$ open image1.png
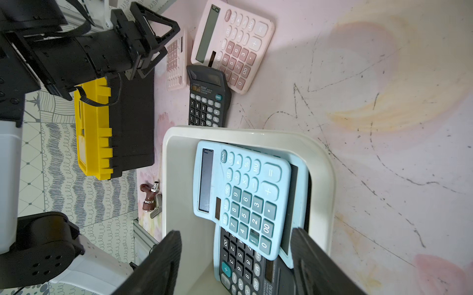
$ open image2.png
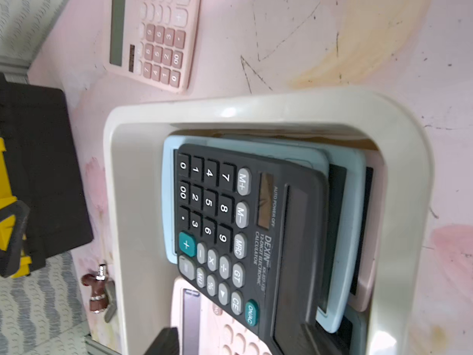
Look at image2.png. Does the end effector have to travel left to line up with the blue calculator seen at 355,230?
No

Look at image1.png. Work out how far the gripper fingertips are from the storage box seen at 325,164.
7.0 centimeters

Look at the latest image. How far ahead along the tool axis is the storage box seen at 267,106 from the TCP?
5.7 centimeters

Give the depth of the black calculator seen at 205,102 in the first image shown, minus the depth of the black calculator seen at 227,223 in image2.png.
16.7 centimeters

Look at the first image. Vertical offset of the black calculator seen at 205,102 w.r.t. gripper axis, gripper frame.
0.4 centimeters up

